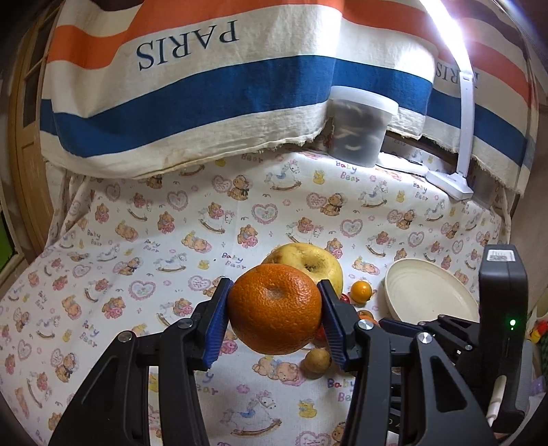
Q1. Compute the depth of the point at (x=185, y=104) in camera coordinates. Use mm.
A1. Around 192 mm

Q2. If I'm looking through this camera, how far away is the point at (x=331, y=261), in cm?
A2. Around 19.6 cm

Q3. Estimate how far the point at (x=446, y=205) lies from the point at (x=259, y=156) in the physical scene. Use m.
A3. Around 0.323 m

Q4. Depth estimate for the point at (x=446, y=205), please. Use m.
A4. Around 0.272 m

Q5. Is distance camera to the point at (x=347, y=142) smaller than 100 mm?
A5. No

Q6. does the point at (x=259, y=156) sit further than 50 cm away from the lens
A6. No

